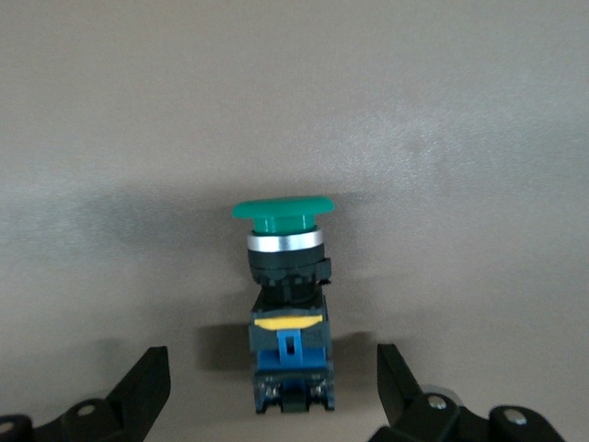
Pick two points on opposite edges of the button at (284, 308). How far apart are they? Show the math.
Actual span ≈ 7.8 cm
Edge pixels: (282, 198), (287, 411)
Span in the image = sqrt((287 - 282)^2 + (411 - 198)^2) = 213 px
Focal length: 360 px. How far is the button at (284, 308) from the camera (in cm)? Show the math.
Depth = focal length * actual span / span in the image = 360 * 7.8 / 213 = 13.2 cm
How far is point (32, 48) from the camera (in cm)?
15.3
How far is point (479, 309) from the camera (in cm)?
15.8
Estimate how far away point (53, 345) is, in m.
0.165
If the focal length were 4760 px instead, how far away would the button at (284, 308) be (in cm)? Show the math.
Depth = focal length * actual span / span in the image = 4760 * 7.8 / 213 = 174.3 cm
